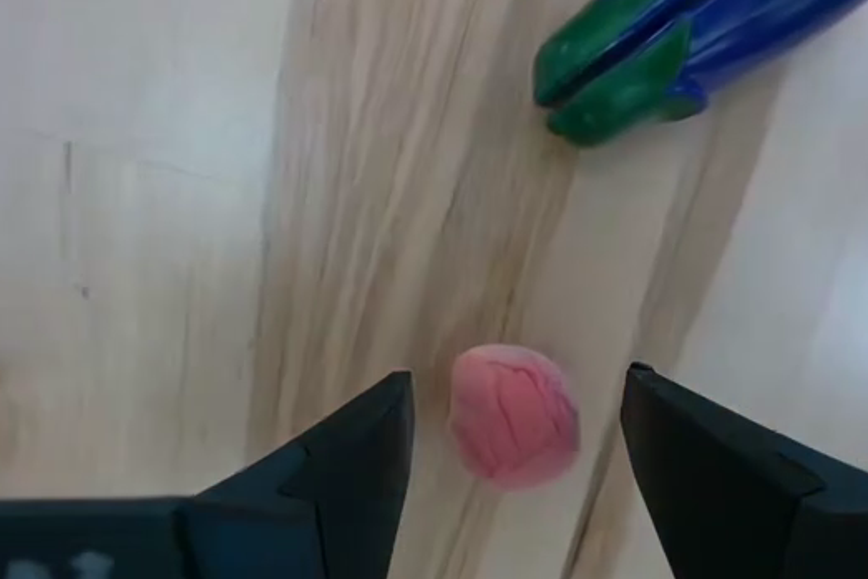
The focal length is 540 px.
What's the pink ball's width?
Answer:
1.1 in
